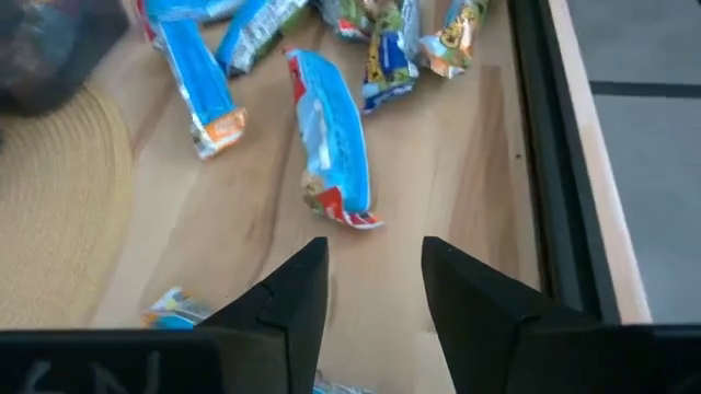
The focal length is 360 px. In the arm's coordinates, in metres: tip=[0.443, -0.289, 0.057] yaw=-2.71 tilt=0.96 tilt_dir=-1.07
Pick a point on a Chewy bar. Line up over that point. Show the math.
Chewy bar: pixel (220, 118)
Where the gripper would land: (385, 311)
Offset right in the picture ~ -0.087 m
Offset up in the picture ~ 0.104 m
Picture right, in the arm's axes = (cos(yaw), sin(yaw)) = (cos(-2.71), sin(-2.71)) = (-0.908, -0.418)
Picture up, in the arm's axes = (-sin(yaw), cos(yaw)) = (0.418, -0.908)
Move = offset right * picture right + offset up * picture up = -0.087 * (-0.908, -0.418) + 0.104 * (0.418, -0.908) = (0.122, -0.058) m
Goal = tip + move = (0.443, -0.289) + (0.122, -0.058) = (0.565, -0.347) m
Length of the move = sqrt(0.122**2 + (-0.058)**2) = 0.135 m
Lined up to begin with (within 0.02 m)? 0.135 >= 0.02, so no
